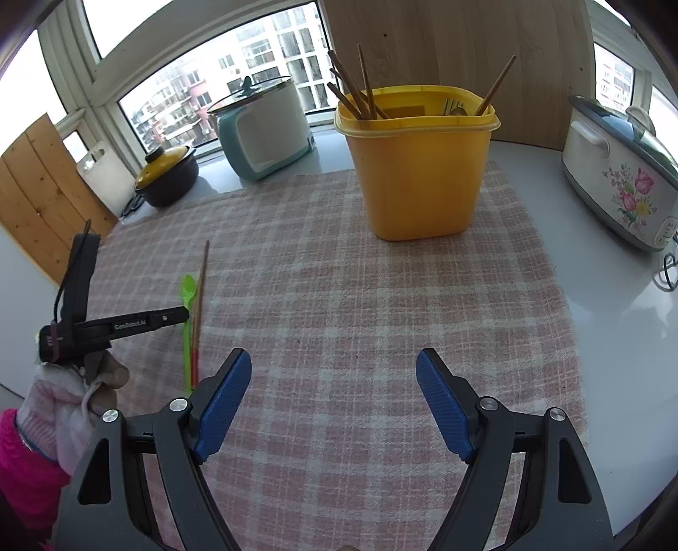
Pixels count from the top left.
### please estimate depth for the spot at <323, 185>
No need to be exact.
37 cm

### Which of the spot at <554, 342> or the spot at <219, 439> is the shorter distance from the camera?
the spot at <219, 439>

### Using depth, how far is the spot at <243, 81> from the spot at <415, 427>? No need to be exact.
53 cm

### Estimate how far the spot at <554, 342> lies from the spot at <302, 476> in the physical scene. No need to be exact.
25 cm

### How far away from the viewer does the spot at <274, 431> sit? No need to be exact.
19 cm

